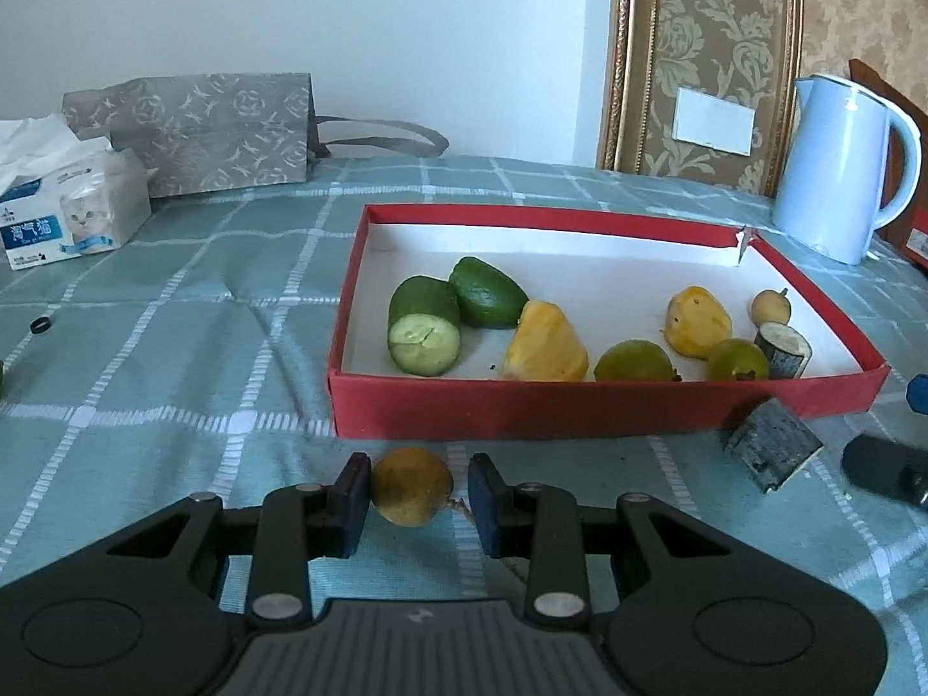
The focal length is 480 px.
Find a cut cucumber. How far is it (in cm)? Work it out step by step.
Pixel: (422, 306)
Edges: (388, 326), (459, 326)
Apparent size = 459 - 388 = 71 px
Actual size ≈ 3.1 cm
Depth = focal length * actual size / apparent size = 480 * 3.1 / 71 = 21.0 cm
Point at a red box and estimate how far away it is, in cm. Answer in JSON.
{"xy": [393, 405], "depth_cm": 17.8}
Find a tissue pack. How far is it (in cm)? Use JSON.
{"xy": [90, 205], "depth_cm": 31.6}
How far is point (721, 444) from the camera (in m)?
0.19
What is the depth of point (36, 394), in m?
0.20
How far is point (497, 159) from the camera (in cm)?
58.3
